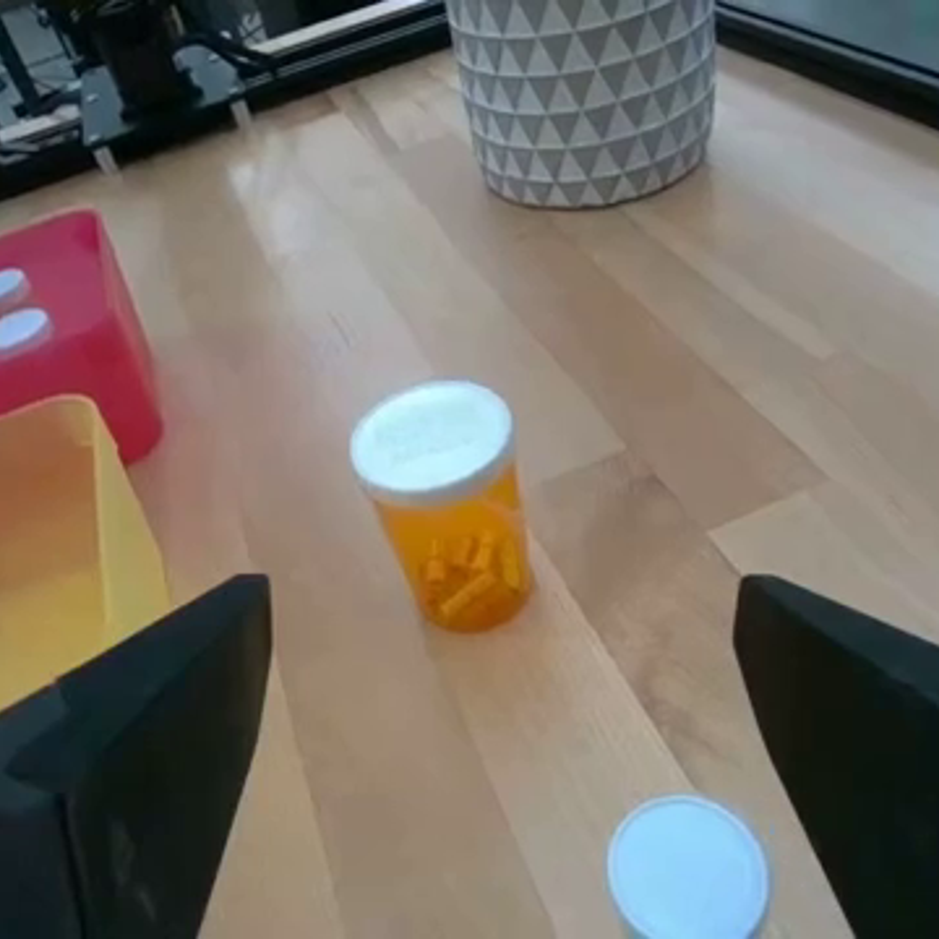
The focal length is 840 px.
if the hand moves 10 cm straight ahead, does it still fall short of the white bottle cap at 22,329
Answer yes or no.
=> Yes
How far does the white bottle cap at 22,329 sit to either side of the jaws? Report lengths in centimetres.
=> The lateral move that lines the hand up with the white bottle cap at 22,329 is 17 cm left.
